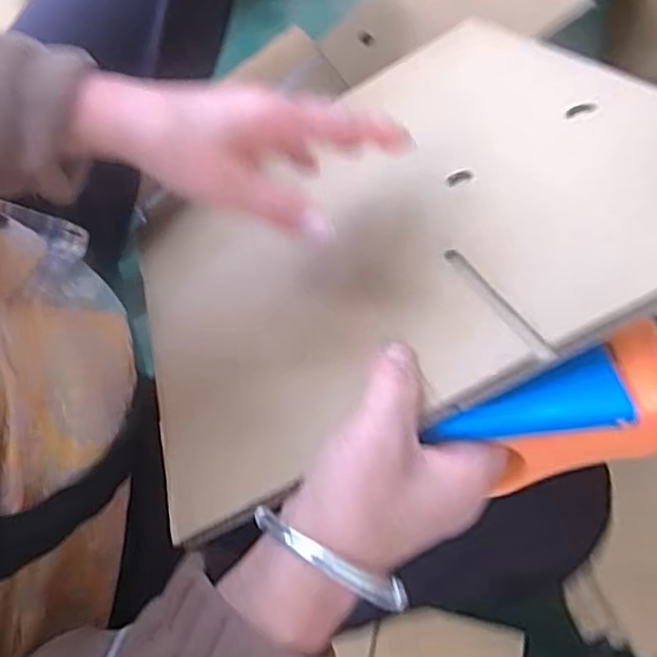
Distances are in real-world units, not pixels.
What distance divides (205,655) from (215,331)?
18.4 cm

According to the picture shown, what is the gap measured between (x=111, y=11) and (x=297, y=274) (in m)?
0.327

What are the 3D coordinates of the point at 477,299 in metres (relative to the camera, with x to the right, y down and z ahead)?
(0.070, -0.020, 0.358)

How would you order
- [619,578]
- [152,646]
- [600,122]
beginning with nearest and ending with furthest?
1. [152,646]
2. [600,122]
3. [619,578]

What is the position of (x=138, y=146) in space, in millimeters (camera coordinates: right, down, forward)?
(-96, -92, 298)

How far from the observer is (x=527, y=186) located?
399 mm

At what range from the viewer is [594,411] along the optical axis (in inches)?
13.34

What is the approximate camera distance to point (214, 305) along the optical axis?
17.34 inches

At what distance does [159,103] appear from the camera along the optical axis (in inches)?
11.82

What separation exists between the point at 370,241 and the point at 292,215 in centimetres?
10.5

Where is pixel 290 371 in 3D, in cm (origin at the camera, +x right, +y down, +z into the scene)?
(-2.6, 2.0, 37.4)

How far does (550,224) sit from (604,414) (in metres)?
0.098

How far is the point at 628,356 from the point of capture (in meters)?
0.353

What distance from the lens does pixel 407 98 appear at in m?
0.504

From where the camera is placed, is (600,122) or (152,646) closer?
(152,646)

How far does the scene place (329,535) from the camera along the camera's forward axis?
299 mm

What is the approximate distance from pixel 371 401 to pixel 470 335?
66 mm

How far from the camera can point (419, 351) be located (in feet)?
1.148

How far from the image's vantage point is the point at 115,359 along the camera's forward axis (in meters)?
0.406

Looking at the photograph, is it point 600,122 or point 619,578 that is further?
point 619,578

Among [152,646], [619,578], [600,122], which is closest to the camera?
[152,646]

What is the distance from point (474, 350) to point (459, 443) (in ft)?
0.144
